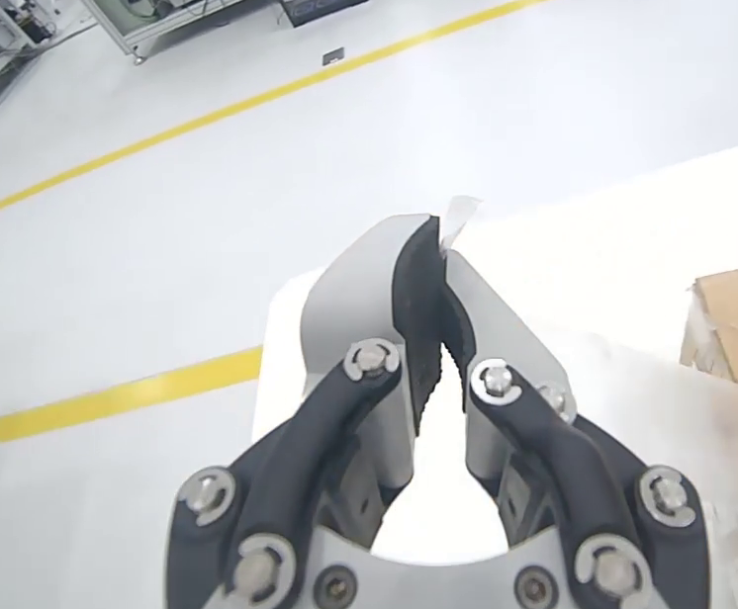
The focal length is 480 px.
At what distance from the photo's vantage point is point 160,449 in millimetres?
1371

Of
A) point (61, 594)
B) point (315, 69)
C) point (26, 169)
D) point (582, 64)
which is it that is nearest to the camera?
point (61, 594)

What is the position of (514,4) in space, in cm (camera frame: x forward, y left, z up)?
(184.8, -61.7, 129.8)

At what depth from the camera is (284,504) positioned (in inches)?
2.87

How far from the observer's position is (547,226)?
1.701 ft

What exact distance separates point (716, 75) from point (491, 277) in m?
1.364

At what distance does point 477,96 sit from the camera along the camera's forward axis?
5.336ft

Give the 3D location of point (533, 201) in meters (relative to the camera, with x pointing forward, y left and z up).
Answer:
(1.288, -0.469, 0.294)

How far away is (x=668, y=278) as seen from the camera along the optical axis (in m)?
0.429

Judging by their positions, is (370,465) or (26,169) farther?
(26,169)

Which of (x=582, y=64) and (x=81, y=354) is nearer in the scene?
(x=582, y=64)

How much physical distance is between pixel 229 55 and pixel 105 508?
7.435ft

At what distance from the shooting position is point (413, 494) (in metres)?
0.439

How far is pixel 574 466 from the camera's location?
72 millimetres

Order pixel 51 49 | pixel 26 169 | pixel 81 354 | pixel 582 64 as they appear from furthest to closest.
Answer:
pixel 51 49 → pixel 26 169 → pixel 81 354 → pixel 582 64

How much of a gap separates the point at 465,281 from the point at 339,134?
1.824 metres

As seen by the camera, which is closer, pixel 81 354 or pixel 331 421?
pixel 331 421

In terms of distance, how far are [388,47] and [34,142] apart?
2289 millimetres

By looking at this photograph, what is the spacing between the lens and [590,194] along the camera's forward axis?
51.4cm

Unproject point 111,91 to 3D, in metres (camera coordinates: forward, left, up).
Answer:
(2.954, 1.573, 1.296)

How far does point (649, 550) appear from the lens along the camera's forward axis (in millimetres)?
63

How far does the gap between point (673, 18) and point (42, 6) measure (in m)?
5.135

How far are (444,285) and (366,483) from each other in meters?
0.049
